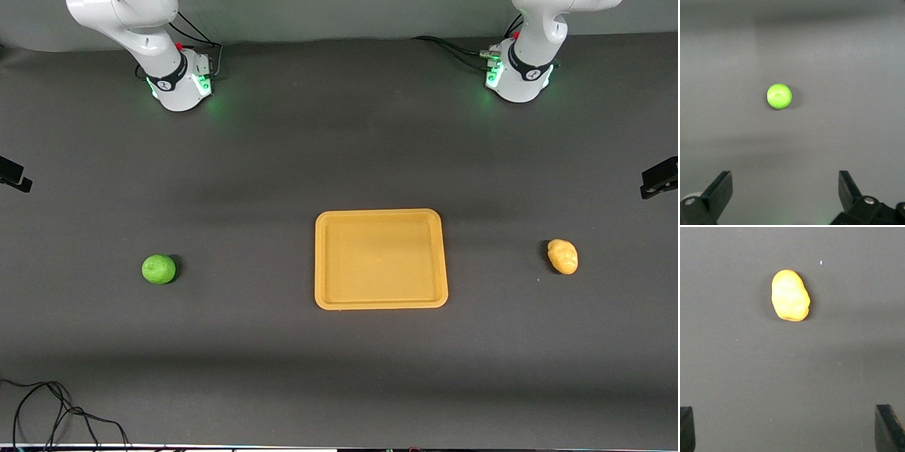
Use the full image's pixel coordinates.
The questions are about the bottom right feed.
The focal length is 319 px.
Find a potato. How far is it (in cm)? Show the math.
Pixel: (790, 296)
Endpoints: (791, 270), (791, 321)
Apparent span = 321 − 270 = 51 px
True span ≈ 9.2 cm
Distance from the camera = focal length × true span ÷ apparent span = 319 × 9.2 ÷ 51 = 57.5 cm
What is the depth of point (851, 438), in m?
0.666
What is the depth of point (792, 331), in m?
0.618
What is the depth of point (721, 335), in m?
0.624
